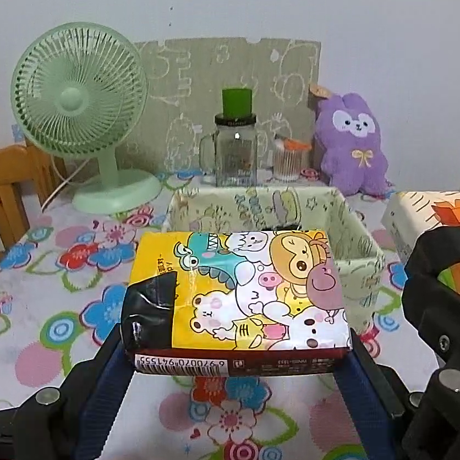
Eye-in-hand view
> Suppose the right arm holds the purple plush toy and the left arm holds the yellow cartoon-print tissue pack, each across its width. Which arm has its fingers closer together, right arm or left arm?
left arm
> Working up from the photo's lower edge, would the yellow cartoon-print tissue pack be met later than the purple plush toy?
no
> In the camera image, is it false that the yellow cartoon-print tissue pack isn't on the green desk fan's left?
no
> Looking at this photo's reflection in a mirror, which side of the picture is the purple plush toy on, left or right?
left
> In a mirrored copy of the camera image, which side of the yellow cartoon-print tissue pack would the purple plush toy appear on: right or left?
left
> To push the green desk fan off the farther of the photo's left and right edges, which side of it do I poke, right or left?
left
